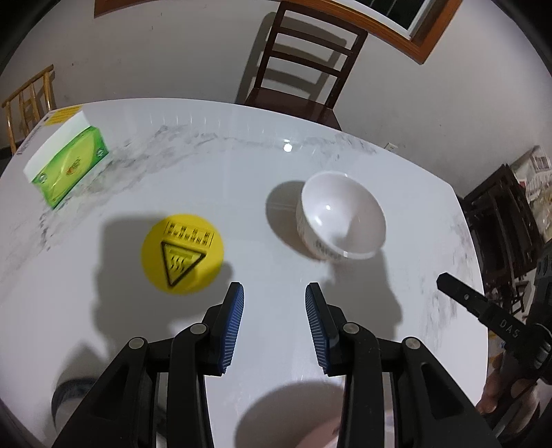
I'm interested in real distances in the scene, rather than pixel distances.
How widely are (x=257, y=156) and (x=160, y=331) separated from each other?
276mm

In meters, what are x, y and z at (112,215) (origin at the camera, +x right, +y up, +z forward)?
(-0.209, 0.024, 0.215)

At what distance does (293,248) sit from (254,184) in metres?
0.10

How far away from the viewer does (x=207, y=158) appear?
291mm

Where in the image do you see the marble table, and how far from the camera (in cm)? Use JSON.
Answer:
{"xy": [241, 165], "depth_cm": 29.9}

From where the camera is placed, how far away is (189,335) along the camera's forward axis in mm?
70

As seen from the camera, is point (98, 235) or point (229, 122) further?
point (229, 122)

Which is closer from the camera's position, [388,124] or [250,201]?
[250,201]

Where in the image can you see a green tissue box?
(65,165)

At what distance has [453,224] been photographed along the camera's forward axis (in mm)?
407

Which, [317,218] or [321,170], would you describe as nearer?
[317,218]

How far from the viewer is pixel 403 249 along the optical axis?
0.31 metres

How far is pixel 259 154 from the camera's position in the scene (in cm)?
31.8

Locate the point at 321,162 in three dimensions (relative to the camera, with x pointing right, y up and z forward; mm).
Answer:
(81, 125, 348)

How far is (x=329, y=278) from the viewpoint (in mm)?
254

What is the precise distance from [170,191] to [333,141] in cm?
32.1

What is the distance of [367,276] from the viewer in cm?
26.9

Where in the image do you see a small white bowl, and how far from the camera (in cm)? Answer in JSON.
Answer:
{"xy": [343, 222], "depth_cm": 29.7}

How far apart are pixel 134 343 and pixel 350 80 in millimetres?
1091

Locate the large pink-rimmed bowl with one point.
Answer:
(325, 435)

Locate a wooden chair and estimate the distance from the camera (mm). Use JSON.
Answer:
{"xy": [303, 69], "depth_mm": 721}

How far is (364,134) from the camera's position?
3.348ft

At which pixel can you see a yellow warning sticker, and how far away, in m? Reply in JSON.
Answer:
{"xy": [183, 253], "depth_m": 0.222}
